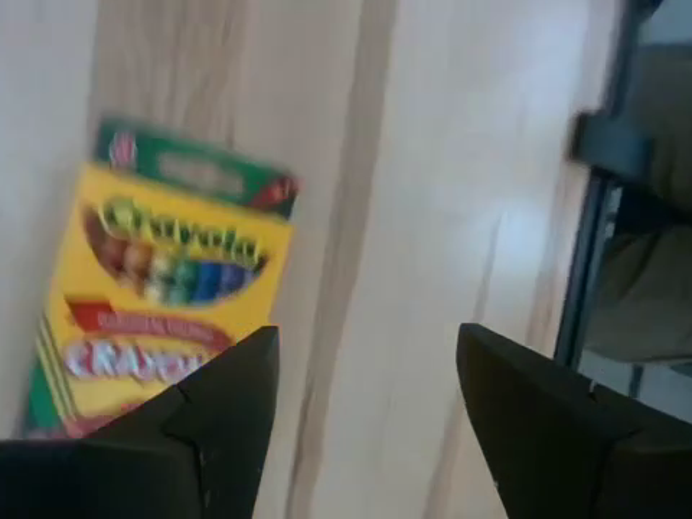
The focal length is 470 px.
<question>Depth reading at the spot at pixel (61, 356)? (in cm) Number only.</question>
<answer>14.2</answer>
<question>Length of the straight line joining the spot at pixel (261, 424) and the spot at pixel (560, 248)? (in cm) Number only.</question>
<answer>20.6</answer>
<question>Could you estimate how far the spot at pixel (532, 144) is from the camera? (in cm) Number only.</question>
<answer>22.8</answer>
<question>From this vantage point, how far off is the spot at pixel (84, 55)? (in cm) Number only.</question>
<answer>14.3</answer>
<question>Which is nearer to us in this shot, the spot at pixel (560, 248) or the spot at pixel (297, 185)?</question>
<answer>spot at pixel (297, 185)</answer>
